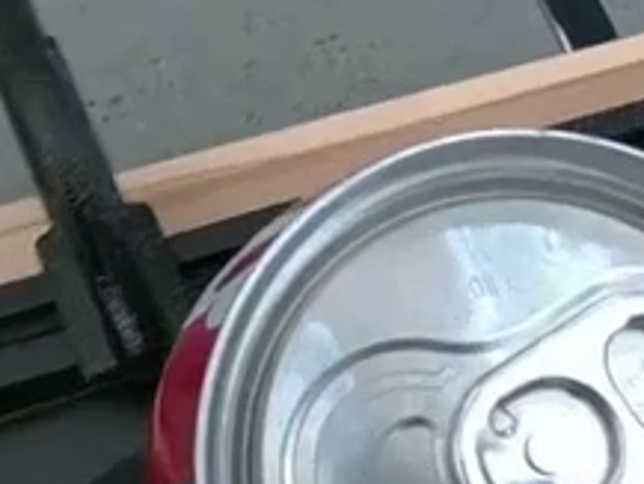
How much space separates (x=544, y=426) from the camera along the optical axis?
0.074 meters

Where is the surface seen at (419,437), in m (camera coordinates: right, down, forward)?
(0.008, 0.015, 0.074)

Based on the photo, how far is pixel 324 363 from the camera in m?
0.076

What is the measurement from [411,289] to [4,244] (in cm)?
12.6

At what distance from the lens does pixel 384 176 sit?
7.9 cm

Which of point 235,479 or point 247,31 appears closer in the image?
point 235,479

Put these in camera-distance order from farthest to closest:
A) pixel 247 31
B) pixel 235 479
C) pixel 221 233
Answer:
1. pixel 247 31
2. pixel 221 233
3. pixel 235 479

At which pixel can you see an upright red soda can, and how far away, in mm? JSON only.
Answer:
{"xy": [514, 467], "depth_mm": 72}

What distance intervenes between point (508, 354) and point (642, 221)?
0.69 inches

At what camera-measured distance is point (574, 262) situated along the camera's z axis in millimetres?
80

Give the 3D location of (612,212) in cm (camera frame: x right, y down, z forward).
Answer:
(2.5, -0.2, 8.2)

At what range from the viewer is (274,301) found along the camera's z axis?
77 millimetres

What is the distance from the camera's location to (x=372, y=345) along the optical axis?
3.02 inches

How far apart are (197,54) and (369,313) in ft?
3.375

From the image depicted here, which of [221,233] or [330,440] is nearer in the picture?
[330,440]

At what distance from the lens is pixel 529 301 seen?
0.078m

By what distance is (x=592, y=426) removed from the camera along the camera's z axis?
7.4 centimetres
